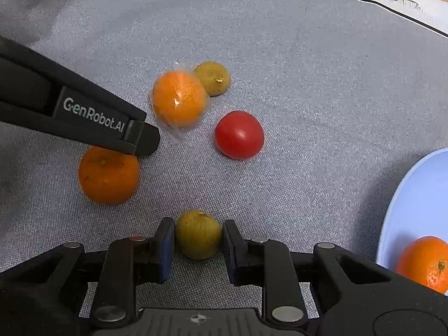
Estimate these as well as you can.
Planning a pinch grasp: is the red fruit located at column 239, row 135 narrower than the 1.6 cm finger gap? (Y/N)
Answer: N
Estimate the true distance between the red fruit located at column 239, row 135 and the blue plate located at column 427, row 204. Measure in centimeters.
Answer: About 14.3 cm
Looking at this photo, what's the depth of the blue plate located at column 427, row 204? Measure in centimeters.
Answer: About 16.3 cm
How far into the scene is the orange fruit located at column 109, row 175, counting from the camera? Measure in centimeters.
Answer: About 17.2 cm
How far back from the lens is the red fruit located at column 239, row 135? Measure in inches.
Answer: About 7.4 in
